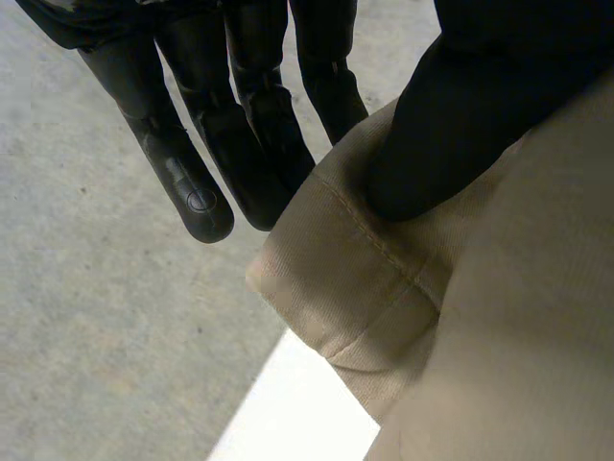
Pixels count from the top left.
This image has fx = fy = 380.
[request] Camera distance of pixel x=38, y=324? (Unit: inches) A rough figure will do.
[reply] 17 inches
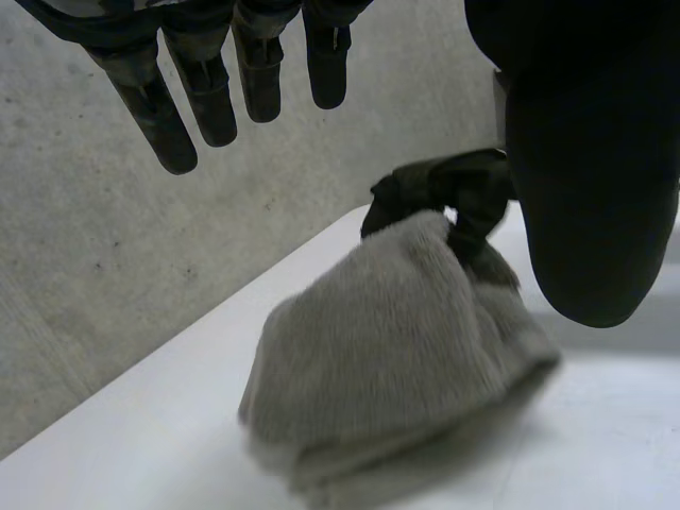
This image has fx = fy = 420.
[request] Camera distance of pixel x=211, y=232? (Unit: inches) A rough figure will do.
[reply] 28 inches
